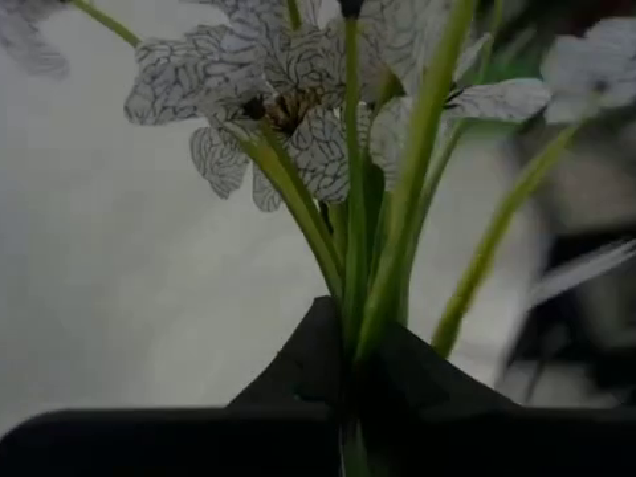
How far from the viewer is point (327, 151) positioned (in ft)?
0.289

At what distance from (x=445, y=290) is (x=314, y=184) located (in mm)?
326

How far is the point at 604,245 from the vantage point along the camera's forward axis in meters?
0.561

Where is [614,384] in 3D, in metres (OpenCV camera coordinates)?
(0.464, 0.230, 0.677)

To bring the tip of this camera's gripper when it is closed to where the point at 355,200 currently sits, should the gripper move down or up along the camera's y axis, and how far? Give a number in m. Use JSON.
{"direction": "up", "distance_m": 0.028}

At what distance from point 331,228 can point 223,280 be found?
143 millimetres

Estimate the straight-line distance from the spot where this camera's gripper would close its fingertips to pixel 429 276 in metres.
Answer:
0.280

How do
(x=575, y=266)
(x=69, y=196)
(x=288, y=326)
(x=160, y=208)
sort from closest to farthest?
(x=69, y=196) → (x=160, y=208) → (x=288, y=326) → (x=575, y=266)

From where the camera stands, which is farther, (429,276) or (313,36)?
(429,276)

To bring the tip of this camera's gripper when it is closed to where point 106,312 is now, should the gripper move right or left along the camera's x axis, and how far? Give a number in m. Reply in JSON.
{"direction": "left", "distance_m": 0.098}

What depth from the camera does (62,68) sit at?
18.0 centimetres

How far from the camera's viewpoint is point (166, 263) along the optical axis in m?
0.204

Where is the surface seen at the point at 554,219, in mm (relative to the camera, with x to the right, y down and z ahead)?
(333, -27, 610)

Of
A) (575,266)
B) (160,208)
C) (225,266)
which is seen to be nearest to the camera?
(160,208)

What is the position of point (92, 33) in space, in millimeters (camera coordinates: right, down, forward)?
(-102, -92, 190)

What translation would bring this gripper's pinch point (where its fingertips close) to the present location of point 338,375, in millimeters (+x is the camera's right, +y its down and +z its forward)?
(-4, 1, -43)

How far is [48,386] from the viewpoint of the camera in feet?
0.534

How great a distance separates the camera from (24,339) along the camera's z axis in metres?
0.159

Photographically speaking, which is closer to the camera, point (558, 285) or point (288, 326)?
point (288, 326)

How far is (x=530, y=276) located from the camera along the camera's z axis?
54.2 centimetres

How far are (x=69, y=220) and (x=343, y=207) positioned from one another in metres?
0.137

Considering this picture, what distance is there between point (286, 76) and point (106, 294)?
0.141 meters

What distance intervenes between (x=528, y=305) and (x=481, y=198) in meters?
0.157

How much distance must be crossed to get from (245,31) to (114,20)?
0.500ft

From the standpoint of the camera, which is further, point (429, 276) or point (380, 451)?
point (429, 276)

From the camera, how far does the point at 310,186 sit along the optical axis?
91 millimetres

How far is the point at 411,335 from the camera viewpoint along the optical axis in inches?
3.17
